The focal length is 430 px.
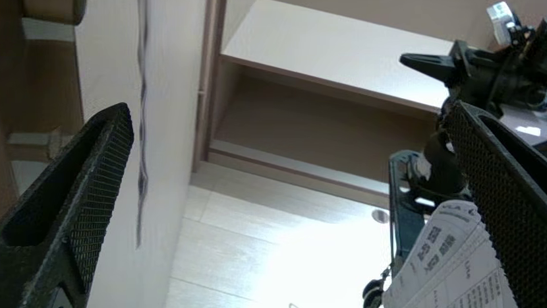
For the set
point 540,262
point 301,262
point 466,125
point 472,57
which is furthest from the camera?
point 301,262

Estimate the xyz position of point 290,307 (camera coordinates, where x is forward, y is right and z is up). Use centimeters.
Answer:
(112.3, 4.3, -39.3)

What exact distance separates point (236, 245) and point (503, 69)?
0.851 metres

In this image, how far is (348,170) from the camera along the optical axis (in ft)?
4.875

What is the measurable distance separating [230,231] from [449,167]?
73.8cm

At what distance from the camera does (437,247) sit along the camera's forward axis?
45.0 centimetres

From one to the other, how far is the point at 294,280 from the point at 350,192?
15.59 inches

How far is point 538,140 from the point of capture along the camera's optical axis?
1.813 feet

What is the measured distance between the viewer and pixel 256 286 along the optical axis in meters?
1.136

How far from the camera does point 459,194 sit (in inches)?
25.75

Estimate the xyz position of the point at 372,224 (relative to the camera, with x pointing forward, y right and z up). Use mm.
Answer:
(1416, 320, -226)

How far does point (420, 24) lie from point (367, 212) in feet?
2.129

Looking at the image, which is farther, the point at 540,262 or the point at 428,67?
the point at 428,67

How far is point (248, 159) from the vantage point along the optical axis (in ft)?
4.556

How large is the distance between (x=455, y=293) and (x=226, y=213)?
915 millimetres

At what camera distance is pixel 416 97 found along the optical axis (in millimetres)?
1226

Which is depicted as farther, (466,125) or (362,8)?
(362,8)

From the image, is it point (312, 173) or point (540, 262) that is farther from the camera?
point (312, 173)

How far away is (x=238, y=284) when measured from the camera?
1.125 meters

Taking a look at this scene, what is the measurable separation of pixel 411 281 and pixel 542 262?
45.6 cm

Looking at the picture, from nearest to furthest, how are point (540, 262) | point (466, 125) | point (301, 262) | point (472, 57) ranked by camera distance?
point (540, 262)
point (466, 125)
point (472, 57)
point (301, 262)

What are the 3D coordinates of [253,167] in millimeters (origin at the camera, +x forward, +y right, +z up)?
(1403, -65, -40)

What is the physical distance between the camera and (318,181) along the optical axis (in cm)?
143.8
